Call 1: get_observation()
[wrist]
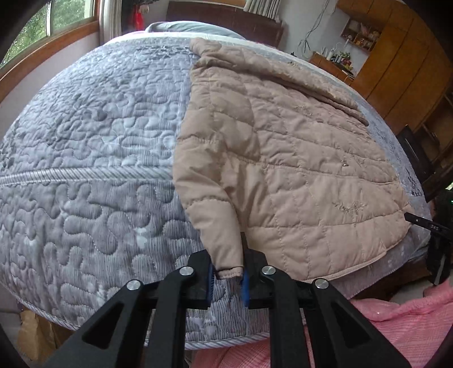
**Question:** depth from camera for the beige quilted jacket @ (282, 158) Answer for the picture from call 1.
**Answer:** 0.176 m.

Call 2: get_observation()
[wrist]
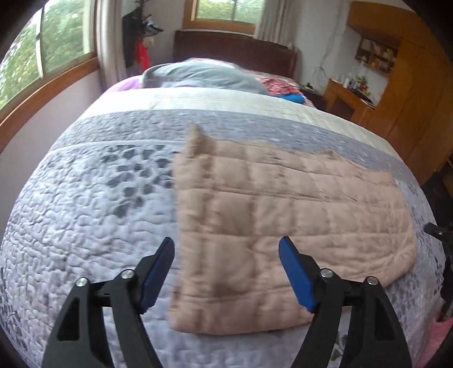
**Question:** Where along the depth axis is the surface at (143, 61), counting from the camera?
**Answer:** 1.381 m.

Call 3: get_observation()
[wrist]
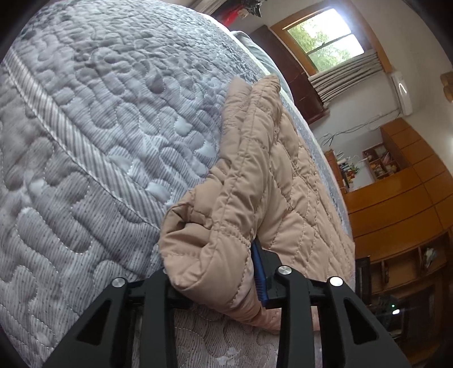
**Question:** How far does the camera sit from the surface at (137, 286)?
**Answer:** 0.066 m.

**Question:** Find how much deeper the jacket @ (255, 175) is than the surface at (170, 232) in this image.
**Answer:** 0.022 m.

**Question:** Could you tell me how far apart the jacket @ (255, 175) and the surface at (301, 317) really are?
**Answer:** 0.079 m.

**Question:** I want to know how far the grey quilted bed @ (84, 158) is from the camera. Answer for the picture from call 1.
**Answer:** 0.140 m.

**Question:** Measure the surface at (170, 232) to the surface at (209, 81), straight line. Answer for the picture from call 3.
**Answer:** 0.202 m.

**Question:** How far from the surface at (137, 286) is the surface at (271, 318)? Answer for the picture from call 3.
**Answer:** 0.096 m.

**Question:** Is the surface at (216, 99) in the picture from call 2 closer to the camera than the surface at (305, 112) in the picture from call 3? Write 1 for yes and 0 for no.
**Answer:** 1

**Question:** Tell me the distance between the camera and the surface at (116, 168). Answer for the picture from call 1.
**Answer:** 0.145 m.

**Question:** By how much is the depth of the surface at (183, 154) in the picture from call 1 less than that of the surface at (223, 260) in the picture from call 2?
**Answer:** 0.028 m.

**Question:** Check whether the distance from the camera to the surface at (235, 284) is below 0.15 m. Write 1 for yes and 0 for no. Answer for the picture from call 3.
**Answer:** 1

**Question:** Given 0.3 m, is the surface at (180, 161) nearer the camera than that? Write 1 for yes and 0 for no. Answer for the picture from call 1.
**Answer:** 1

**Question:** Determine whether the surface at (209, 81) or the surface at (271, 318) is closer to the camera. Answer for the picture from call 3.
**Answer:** The surface at (271, 318).

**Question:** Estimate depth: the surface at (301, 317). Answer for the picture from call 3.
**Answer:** 0.046 m.

